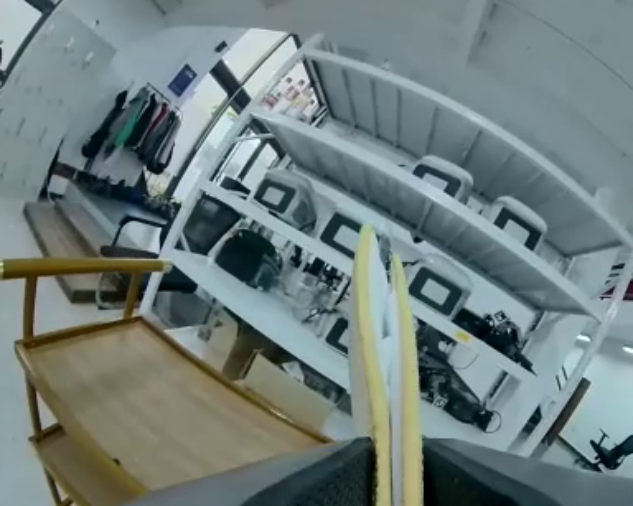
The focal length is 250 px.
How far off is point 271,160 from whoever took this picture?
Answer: 637.4 cm
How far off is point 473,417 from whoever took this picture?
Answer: 95.2 cm
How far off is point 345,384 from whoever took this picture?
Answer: 88.4 cm
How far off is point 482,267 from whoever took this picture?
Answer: 127.1 cm
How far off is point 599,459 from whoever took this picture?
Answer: 132.6 cm
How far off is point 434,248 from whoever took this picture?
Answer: 149.4 cm
